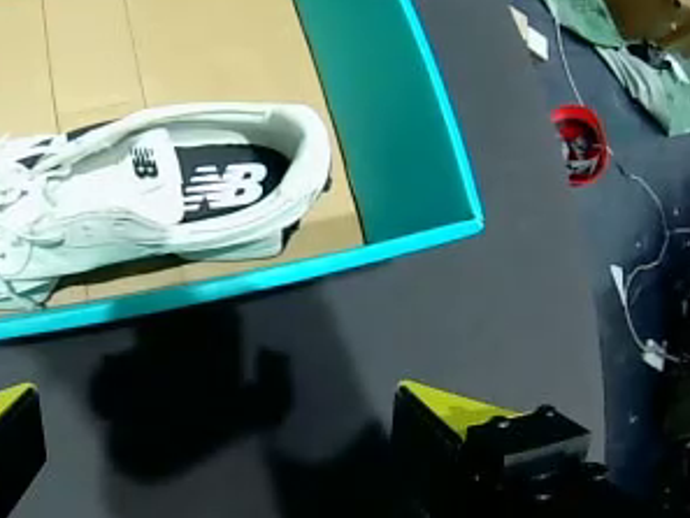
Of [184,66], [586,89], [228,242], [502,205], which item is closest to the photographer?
[228,242]

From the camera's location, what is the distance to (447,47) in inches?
17.86

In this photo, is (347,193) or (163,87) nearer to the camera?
(163,87)

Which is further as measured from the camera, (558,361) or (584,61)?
(584,61)

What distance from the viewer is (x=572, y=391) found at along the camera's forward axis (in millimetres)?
484

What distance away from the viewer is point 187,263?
327 millimetres

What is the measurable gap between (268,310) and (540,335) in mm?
280

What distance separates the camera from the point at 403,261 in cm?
40.5

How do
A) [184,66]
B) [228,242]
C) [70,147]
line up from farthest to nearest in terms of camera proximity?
1. [184,66]
2. [228,242]
3. [70,147]

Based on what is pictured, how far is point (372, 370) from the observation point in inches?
15.23

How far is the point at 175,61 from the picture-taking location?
335mm

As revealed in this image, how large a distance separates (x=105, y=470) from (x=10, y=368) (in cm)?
10.1

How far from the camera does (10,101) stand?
0.923 feet

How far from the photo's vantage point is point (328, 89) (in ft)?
1.228

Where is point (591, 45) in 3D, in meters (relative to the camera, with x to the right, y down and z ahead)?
(1.118, -0.851, 1.795)

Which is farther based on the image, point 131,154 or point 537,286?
point 537,286

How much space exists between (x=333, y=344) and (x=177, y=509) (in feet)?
0.564

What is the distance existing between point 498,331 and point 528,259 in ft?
0.257

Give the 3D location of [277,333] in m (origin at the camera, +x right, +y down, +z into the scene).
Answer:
(-0.048, 0.055, 0.357)

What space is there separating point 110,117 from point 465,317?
1.096ft

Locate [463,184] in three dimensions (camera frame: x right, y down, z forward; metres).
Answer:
(0.066, -0.039, 0.264)

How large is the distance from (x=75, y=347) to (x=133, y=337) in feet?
0.138

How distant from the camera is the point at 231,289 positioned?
0.207 m
